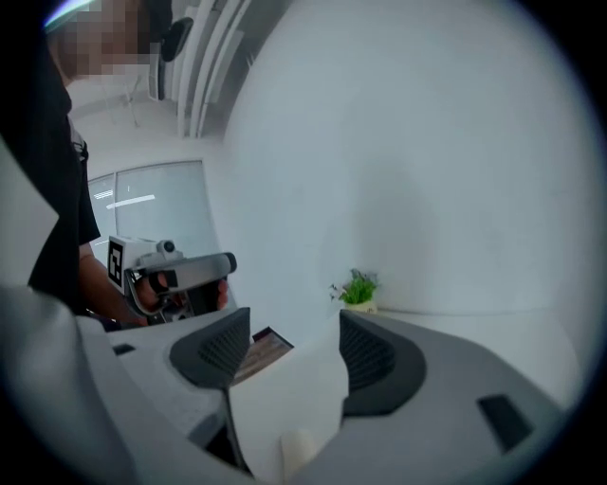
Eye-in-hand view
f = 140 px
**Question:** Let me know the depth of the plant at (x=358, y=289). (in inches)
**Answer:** About 18.3in

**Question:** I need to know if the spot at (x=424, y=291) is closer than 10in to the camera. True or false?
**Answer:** False

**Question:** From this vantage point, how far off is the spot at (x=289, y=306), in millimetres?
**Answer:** About 1090mm

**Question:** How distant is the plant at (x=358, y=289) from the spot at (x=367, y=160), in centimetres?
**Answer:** About 44.8cm

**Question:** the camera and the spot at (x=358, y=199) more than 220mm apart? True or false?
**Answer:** True

